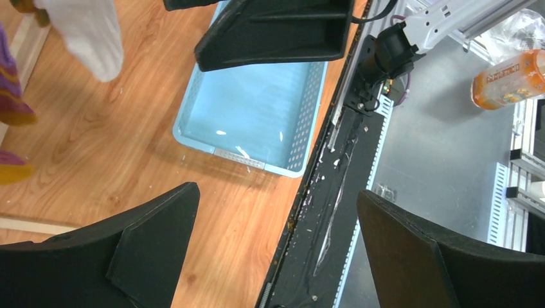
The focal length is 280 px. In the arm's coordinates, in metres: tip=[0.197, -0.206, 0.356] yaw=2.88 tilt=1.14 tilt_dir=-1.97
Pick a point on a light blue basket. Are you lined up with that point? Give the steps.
Light blue basket: at (249, 111)
Spot straight below the gripper: (220, 215)
Gap right in the image ≈ 0.041 m
Gap up in the image ≈ 0.192 m
Image right, in the arm's axes = (cos(yaw), sin(yaw)) = (cos(2.88), sin(2.88)) = (-0.966, 0.259)
Image up, in the arm's axes = (-sin(yaw), cos(yaw)) = (-0.259, -0.966)
Move = gap right × image right + gap up × image up = 0.041 × (-0.966, 0.259) + 0.192 × (-0.259, -0.966) = (-0.089, -0.175) m
Goal = tip + move = (0.197, -0.206) + (-0.089, -0.175) = (0.108, -0.381) m
Length of the move = √((-0.089)² + (-0.175)²) = 0.196 m
Lined up (within 0.02 m)? 0.196 ≥ 0.02, so no
